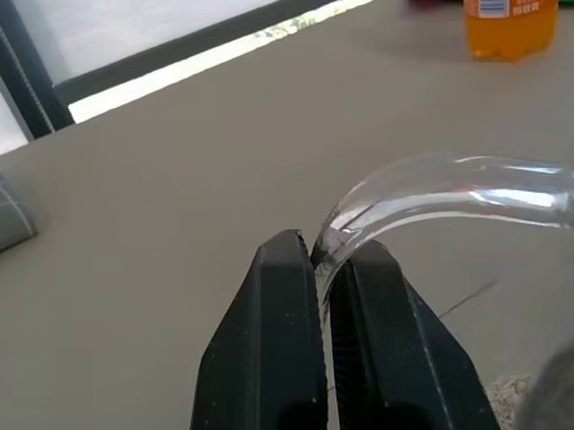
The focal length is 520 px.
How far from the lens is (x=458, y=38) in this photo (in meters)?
0.421

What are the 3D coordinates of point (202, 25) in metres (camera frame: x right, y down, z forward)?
(-0.109, -0.247, 0.657)

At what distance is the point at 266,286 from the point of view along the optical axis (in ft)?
0.245

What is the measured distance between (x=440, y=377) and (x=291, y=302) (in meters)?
0.021

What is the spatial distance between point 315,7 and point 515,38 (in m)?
0.385

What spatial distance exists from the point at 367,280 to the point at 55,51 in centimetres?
62.7

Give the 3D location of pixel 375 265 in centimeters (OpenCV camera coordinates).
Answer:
(1.4, 0.8, 8.0)

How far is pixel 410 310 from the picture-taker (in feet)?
0.238

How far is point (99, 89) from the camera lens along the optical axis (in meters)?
0.614

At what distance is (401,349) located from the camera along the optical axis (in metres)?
0.066

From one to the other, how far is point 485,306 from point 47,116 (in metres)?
0.583

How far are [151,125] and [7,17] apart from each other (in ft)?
0.929

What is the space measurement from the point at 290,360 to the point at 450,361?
21 millimetres

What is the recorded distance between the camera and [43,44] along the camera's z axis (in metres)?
0.586

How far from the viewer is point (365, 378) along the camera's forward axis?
63 millimetres

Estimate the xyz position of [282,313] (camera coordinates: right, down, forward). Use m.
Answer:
(-0.001, 0.013, 0.070)

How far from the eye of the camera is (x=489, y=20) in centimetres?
35.8

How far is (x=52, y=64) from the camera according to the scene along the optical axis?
59.7 cm
